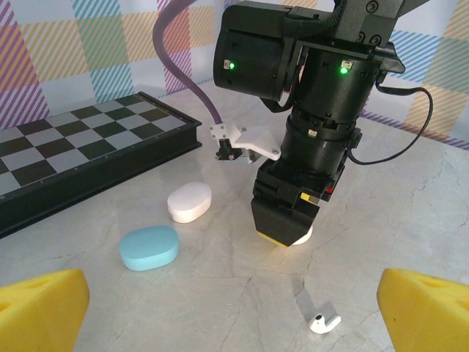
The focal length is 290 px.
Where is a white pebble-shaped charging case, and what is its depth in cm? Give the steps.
Pixel: (187, 203)
Edge pixels: (169, 212), (211, 191)
Size in the image = √((211 - 169)² + (212 - 191)²) = 47 px
Real size ≈ 5.7 cm
Depth = focal length · real size / size in the image = 290 · 5.7 / 47 = 35.2 cm
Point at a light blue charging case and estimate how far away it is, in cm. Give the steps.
Pixel: (147, 248)
Edge pixels: (120, 254), (178, 242)
Size in the image = √((178 - 120)² + (254 - 242)²) = 59 px
Real size ≈ 5.6 cm
Depth = focal length · real size / size in the image = 290 · 5.6 / 59 = 27.5 cm
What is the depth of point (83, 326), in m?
0.244
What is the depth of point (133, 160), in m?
0.403
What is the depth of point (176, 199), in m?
0.341
